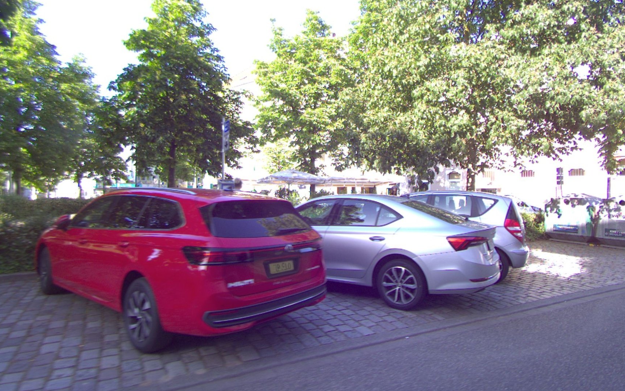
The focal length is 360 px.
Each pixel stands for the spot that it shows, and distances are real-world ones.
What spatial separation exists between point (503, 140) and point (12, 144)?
923 inches

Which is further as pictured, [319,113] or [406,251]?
[319,113]

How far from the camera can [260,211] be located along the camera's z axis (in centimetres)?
352

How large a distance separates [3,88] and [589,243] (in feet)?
92.2

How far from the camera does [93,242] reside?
3.85m

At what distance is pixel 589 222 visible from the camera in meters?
11.8

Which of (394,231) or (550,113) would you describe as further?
(550,113)

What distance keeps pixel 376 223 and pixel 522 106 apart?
643 cm

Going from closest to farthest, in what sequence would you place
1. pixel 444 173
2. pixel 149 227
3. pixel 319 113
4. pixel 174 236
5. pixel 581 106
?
pixel 174 236
pixel 149 227
pixel 581 106
pixel 319 113
pixel 444 173

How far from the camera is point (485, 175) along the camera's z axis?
102 ft

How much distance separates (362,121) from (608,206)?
814 centimetres

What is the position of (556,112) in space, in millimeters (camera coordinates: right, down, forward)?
(5955, -1947, 8774)

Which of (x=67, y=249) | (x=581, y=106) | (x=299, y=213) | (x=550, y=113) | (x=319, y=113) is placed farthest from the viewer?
(x=319, y=113)

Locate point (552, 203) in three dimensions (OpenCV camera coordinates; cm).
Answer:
(849, 28, 1274)

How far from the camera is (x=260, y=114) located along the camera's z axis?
19160 mm

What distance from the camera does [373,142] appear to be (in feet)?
35.5

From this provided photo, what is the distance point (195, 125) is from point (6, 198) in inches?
440

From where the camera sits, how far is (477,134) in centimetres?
1391

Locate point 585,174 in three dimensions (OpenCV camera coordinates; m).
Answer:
(20.89, -1.54, 27.56)

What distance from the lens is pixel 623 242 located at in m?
11.1

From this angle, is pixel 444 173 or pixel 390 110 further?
pixel 444 173

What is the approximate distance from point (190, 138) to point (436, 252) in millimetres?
12202

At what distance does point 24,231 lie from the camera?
623 cm
